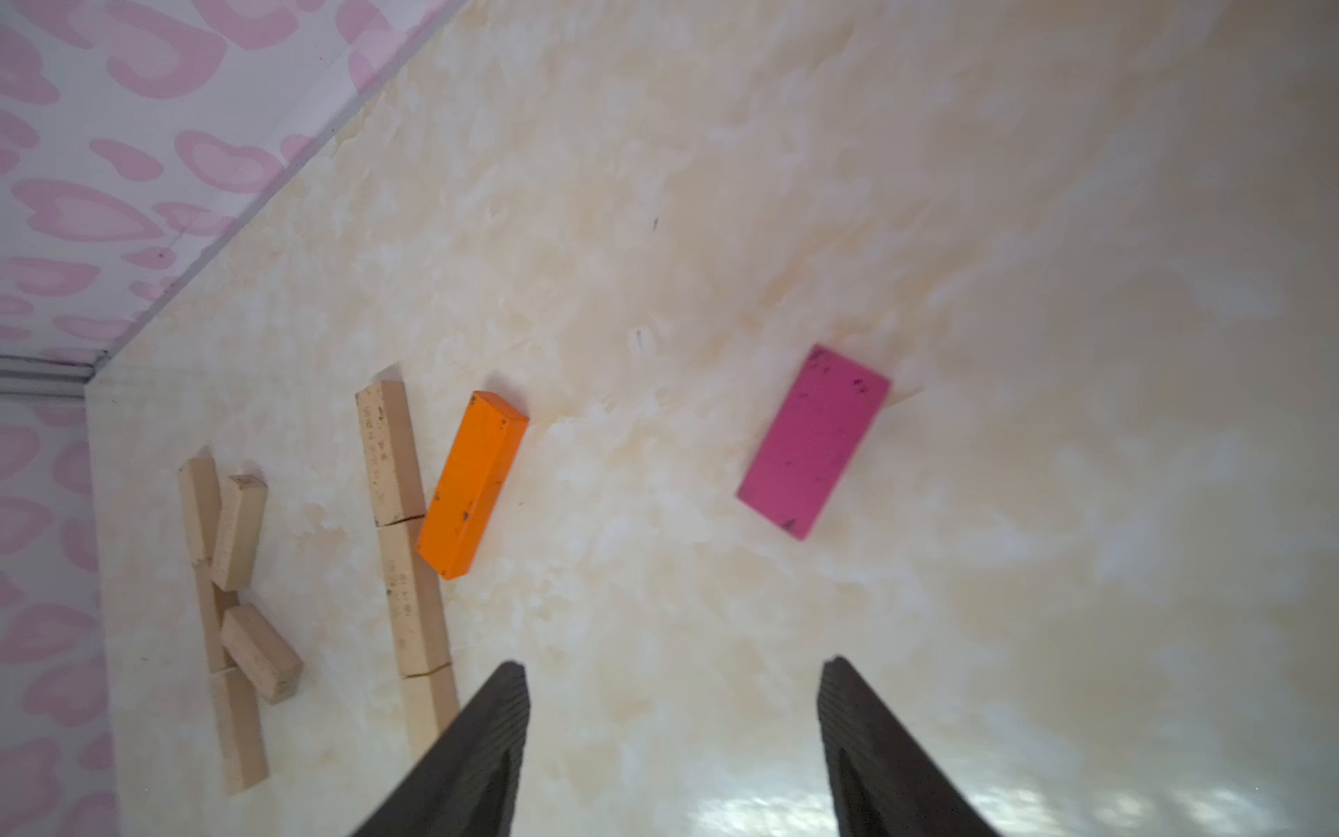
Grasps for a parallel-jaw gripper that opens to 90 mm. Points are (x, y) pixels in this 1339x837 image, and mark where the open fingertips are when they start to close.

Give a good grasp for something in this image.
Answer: [[429, 462], [499, 580]]

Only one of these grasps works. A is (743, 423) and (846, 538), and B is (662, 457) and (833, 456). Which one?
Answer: A

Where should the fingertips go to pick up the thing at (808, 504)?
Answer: [[754, 406], [879, 482]]

